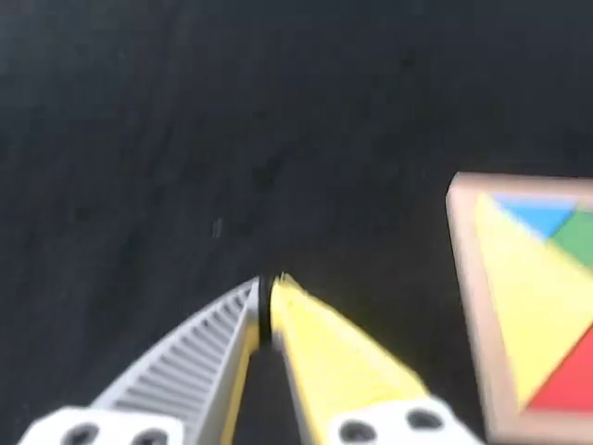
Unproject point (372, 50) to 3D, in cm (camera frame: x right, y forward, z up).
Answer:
(5.4, 26.3, 10.4)

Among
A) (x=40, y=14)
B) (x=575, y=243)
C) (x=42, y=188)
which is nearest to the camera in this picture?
(x=575, y=243)

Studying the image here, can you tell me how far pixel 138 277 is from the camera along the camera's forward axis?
18.9 centimetres

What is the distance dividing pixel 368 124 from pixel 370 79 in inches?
1.41

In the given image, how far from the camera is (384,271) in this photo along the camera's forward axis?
0.190 metres

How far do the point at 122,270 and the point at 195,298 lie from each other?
3.7cm

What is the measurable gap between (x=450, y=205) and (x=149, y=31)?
21.6cm

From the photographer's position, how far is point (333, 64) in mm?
257

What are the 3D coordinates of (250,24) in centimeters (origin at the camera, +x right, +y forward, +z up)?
(-2.4, 27.8, 12.7)

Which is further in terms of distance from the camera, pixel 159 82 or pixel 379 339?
pixel 159 82

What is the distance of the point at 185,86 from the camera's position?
0.819 ft

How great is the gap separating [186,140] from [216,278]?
83mm

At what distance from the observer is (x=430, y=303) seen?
0.182 m

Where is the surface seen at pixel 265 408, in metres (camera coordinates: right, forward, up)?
(-0.008, 0.162, -0.073)

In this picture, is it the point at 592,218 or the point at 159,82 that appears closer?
the point at 592,218

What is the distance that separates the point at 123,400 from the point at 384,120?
0.646ft

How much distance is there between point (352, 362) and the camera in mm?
92

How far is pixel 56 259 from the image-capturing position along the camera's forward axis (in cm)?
19.4

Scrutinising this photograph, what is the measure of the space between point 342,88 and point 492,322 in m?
0.148

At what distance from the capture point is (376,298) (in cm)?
18.4

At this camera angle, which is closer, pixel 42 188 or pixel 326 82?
pixel 42 188

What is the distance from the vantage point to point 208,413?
80mm

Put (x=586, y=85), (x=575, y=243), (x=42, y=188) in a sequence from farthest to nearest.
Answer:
(x=586, y=85), (x=42, y=188), (x=575, y=243)
